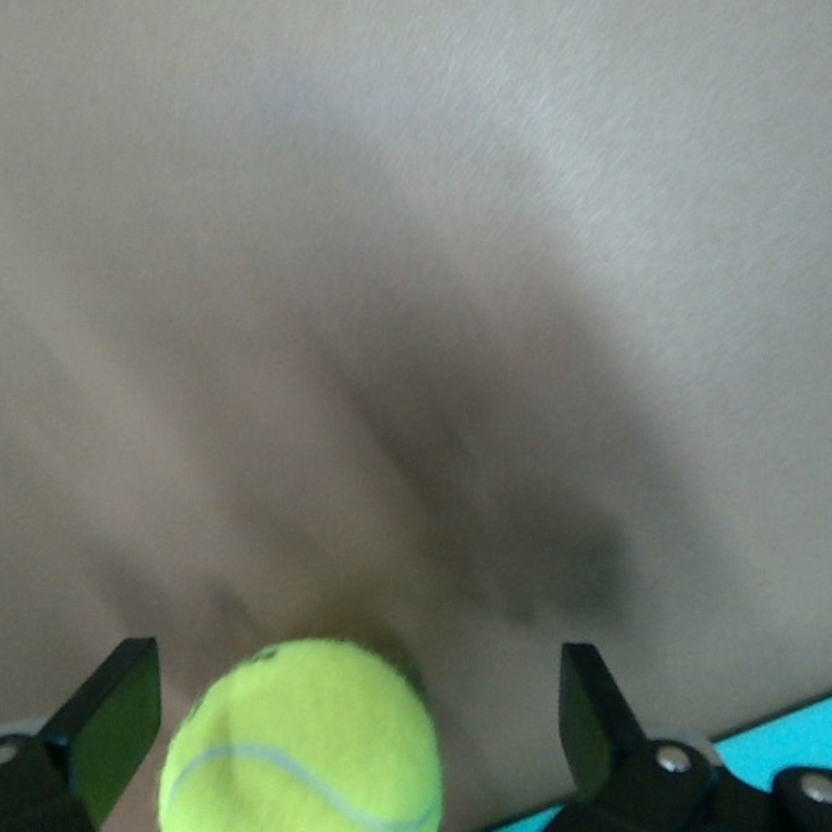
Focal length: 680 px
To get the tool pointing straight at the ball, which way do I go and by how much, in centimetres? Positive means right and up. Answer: (-1.0, -0.6)
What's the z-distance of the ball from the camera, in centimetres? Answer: 14.1
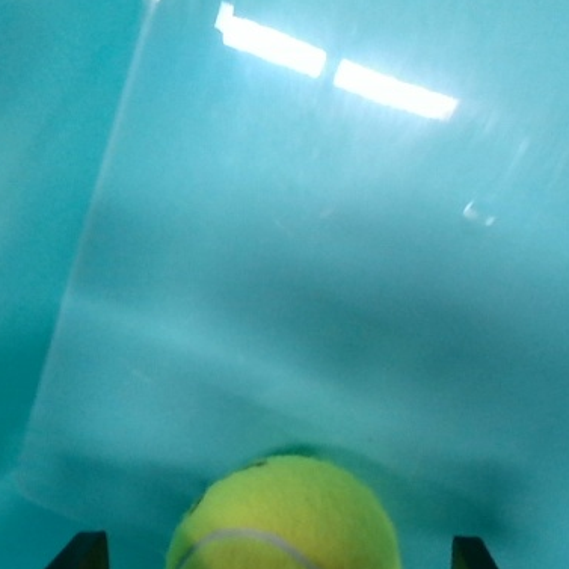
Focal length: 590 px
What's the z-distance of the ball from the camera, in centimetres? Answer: 15.2
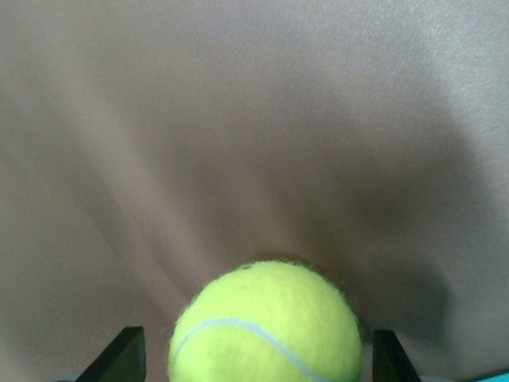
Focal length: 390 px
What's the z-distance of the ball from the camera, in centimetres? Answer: 11.5
